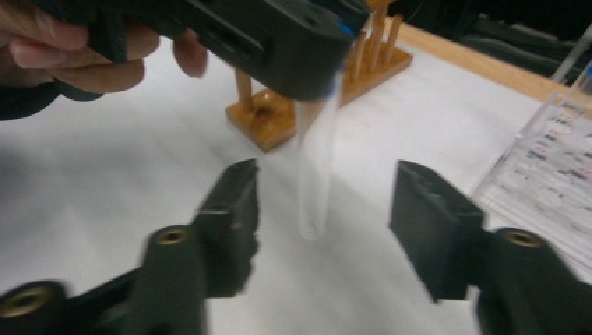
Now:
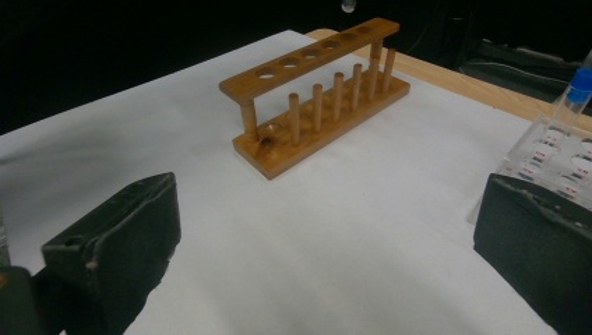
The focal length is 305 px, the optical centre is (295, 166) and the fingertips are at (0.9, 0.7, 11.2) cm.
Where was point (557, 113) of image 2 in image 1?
[572, 90]
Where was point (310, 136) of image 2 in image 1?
[308, 107]
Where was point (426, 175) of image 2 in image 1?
[428, 151]
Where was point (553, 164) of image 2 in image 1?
[566, 142]
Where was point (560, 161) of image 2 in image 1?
[573, 140]
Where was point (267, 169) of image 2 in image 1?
[262, 141]
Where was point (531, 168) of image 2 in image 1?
[544, 146]
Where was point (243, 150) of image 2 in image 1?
[237, 119]
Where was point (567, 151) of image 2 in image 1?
[580, 130]
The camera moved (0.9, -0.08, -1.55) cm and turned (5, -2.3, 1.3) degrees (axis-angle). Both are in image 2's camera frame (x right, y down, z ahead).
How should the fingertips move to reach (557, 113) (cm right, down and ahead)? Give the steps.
Same point in image 1: (572, 90)
Lens distortion: small
With the camera's turn undone = (572, 90) rotated by (-5, 2.3, -1.3) degrees = (588, 109)
Parallax in x = 588 - 557 = 31 px
Pixels from centre = 588 - 295 = 293 px
Depth = (focal length * move right - pixels from centre * move ahead) / parallax = (305 * 0.9 - 293 * (-1.55)) / 31 = (274.5 - (-454.15)) / 31 = 728.65 / 31 = 23.5 cm
Right of the camera: about 20.4 cm
Down from the camera: about -4.2 cm
Offset = (right, down, depth) - fingertips = (20.4, -4.2, 23.5) - (0.9, 0.7, 11.2) = (19.5, -4.9, 12.3) cm
Would closing now pinch that exact spot? no
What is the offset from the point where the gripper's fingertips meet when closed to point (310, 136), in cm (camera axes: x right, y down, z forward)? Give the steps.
Same point in image 1: (308, 107)
Lens distortion: small
With the camera's turn undone = (308, 107) rotated by (-5, 2.3, -1.3) degrees = (319, 134)
Parallax in x = 319 - 310 = 9 px, too small to triangulate
Depth by eye: about 33.2 cm
Right of the camera: about 1.7 cm
Down from the camera: about -3.4 cm
Offset = (right, down, depth) - fingertips = (1.7, -3.4, 33.2) - (0.9, 0.7, 11.2) = (0.8, -4.1, 22.0) cm
Would closing now pinch that exact spot? no
